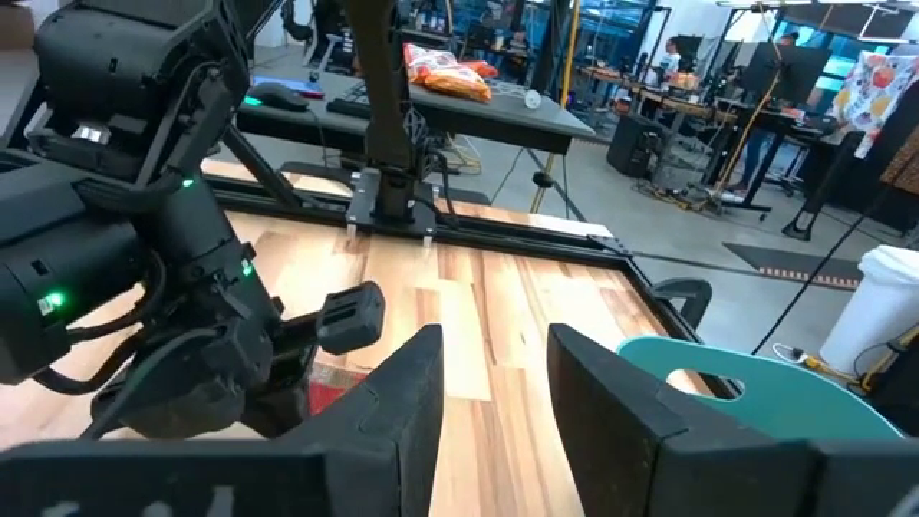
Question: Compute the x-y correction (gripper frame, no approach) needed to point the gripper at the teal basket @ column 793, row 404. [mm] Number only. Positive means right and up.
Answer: +240, -163

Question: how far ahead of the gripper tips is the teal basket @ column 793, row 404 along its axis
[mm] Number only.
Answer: 185

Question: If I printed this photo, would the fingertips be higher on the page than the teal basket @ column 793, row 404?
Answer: yes

